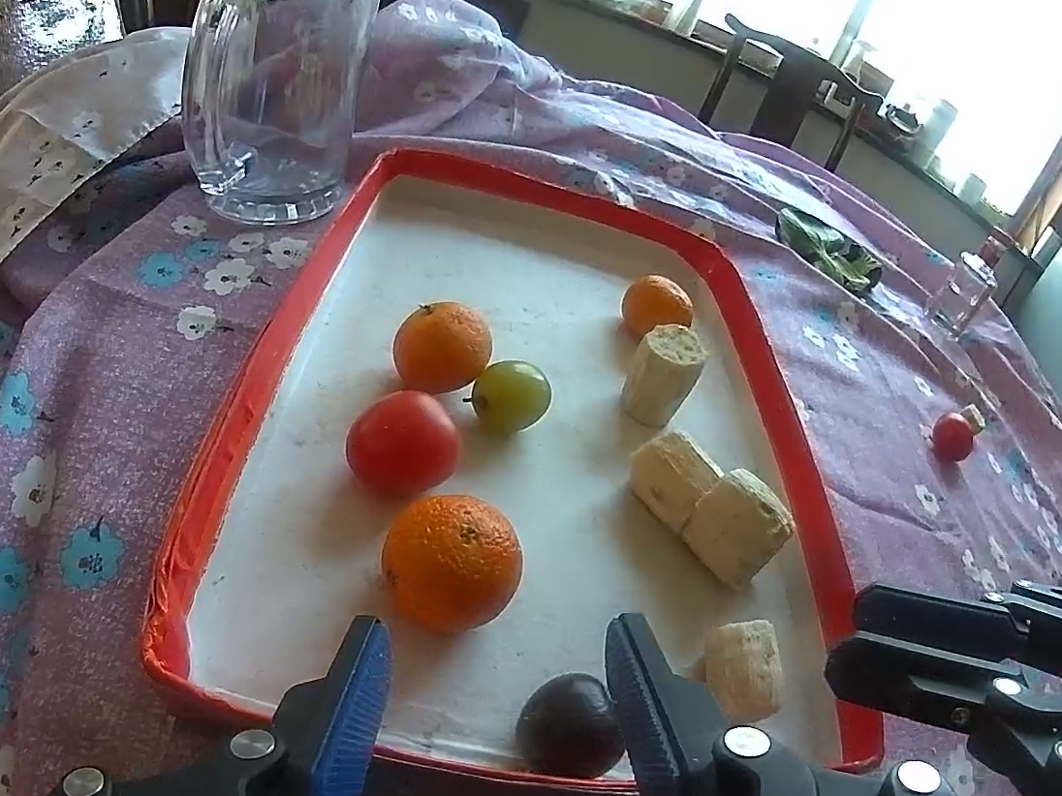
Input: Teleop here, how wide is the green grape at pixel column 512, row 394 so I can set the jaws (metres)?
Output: 0.029
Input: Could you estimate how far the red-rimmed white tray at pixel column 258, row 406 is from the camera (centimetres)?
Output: 17.6
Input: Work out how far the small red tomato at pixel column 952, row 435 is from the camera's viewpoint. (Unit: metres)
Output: 0.311
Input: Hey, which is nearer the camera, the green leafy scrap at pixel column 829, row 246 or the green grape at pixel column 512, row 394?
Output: green grape
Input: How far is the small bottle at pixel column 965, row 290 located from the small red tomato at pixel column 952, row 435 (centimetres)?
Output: 31.1
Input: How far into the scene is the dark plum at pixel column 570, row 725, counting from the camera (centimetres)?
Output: 13.5
